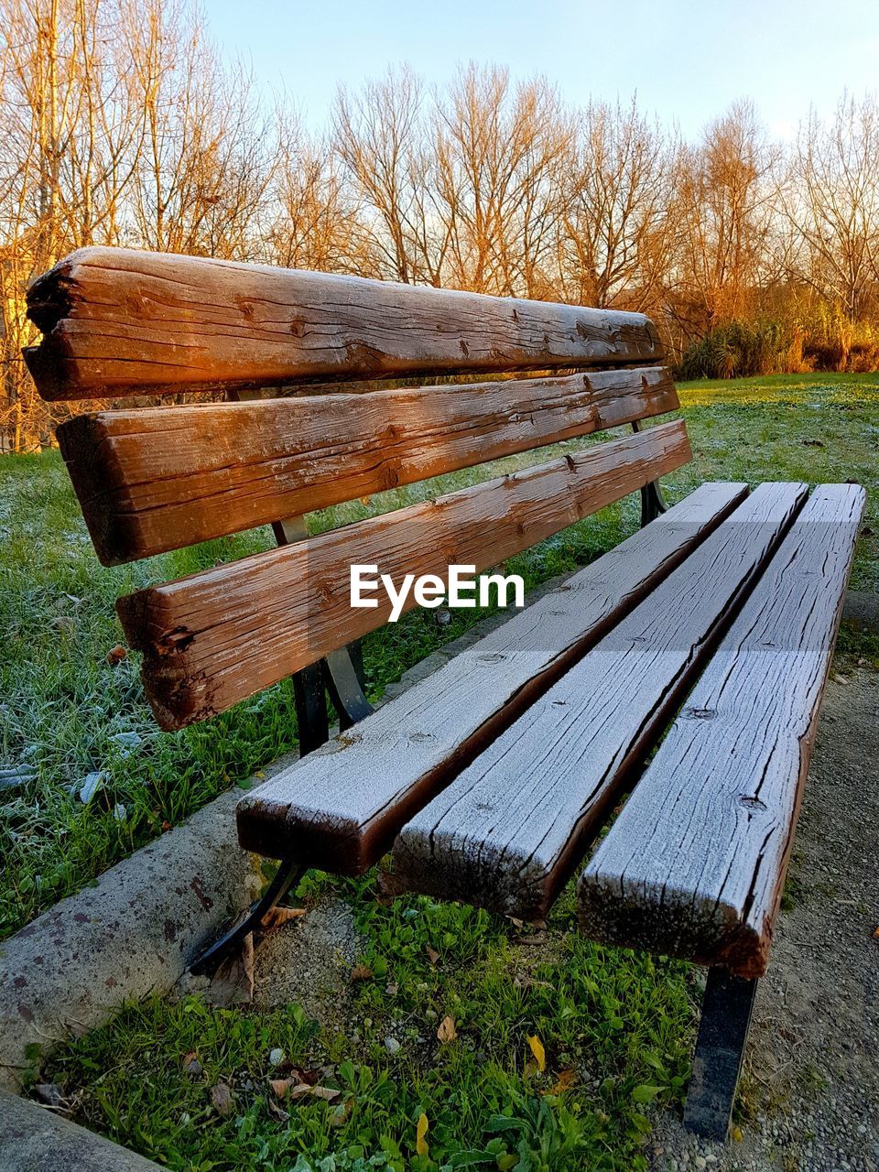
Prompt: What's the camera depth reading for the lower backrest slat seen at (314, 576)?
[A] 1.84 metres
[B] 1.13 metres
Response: A

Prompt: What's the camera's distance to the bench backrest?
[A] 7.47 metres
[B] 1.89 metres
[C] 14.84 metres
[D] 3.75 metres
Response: B

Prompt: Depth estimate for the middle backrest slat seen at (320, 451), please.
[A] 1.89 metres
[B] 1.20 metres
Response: A

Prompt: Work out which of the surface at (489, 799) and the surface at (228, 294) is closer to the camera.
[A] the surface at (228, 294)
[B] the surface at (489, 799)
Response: B

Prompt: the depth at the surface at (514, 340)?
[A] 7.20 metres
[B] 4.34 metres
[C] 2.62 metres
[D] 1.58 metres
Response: C

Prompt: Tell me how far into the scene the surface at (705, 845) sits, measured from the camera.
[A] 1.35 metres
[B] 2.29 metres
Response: A

